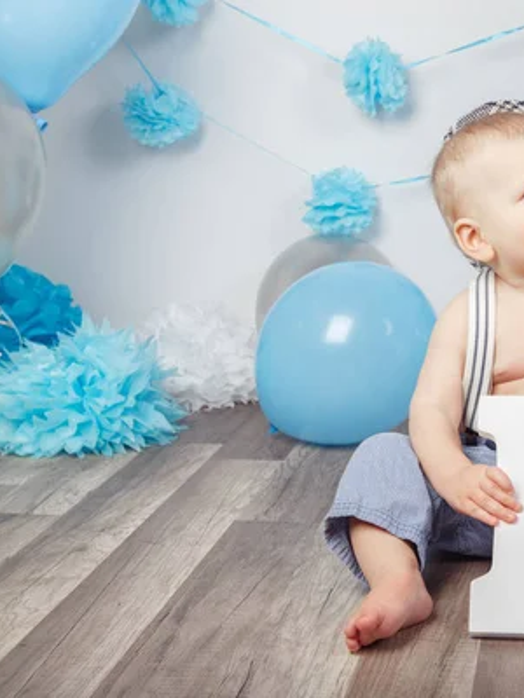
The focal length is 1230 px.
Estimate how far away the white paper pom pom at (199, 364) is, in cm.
254.9
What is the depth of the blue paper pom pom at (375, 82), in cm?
261.1
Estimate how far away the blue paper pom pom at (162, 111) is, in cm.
268.4
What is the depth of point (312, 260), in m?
2.592
